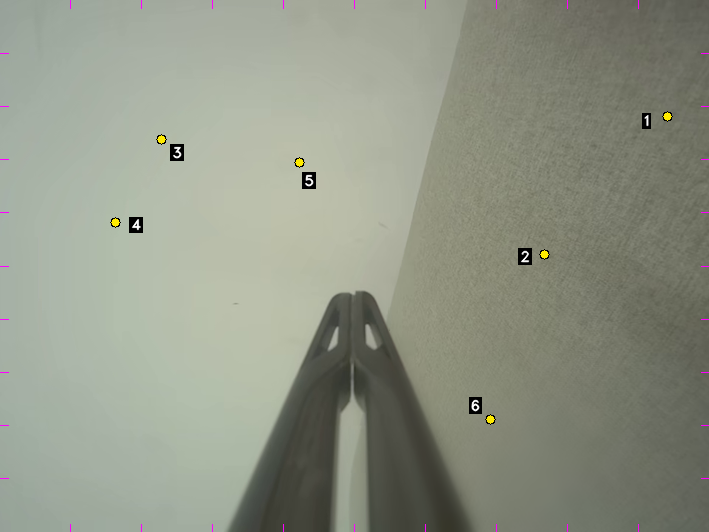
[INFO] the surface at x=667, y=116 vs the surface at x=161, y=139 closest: the surface at x=667, y=116
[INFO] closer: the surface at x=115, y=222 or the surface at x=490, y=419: the surface at x=490, y=419
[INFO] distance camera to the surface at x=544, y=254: 195 mm
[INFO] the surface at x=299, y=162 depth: 527 mm
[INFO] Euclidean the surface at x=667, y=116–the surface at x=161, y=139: 542 mm
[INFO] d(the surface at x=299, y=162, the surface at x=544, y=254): 403 mm
